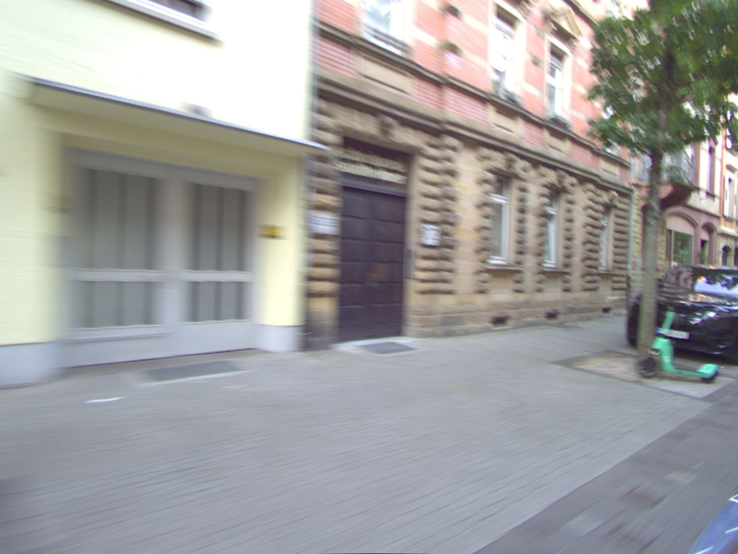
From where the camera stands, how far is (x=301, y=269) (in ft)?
23.3

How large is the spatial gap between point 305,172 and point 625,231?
12492 millimetres

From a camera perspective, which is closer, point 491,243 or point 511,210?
point 491,243

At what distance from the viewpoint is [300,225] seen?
278 inches

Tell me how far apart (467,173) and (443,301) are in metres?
2.64

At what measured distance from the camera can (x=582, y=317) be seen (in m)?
12.9

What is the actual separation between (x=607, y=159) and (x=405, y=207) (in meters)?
8.81

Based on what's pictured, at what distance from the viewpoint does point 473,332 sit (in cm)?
959

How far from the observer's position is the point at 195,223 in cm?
653

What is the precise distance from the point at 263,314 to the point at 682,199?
54.8ft

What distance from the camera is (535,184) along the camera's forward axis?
11.3 m

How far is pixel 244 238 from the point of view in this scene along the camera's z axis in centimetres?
699

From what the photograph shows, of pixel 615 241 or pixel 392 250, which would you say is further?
pixel 615 241

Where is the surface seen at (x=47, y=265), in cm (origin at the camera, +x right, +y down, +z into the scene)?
(-351, -12, 507)

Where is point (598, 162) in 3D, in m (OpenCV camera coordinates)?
(7.04, -3.37, 13.85)

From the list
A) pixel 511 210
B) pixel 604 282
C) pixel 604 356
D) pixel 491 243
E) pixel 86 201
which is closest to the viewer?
pixel 86 201

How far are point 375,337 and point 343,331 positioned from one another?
0.72 m

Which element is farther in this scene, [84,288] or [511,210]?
[511,210]

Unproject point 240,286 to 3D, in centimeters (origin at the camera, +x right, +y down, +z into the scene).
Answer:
(-195, 13, 701)

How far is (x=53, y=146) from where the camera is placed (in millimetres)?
5100

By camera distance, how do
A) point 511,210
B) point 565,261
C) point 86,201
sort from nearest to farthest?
point 86,201 < point 511,210 < point 565,261

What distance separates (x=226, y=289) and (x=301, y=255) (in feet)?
3.97

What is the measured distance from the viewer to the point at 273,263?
7033 millimetres
